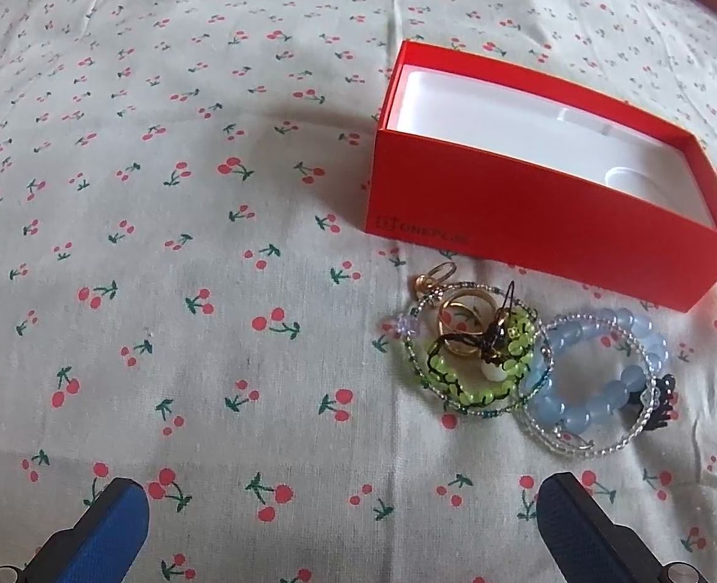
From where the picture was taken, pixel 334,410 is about 16.0 centimetres away.
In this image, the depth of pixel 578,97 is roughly 21.4 centimetres.
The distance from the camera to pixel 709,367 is 18.0 centimetres.
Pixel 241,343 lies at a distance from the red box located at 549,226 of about 13.7 centimetres.
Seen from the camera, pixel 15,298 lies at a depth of 17.4 centimetres.
